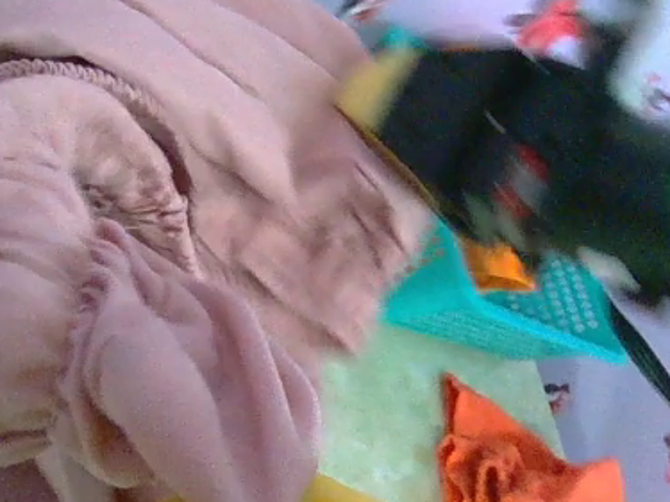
[request] Tell me how far into the scene the point at (469, 95) sits, measured from the camera. (in cm)
[reply] The point at (469, 95) is at a depth of 25 cm.
[request] What distance separates the point at (567, 136) from the camera in cm?
[reply] The point at (567, 136) sits 23 cm from the camera.
[request] I need to know: is the point at (522, 379) over 150 cm from the camera?
[reply] No
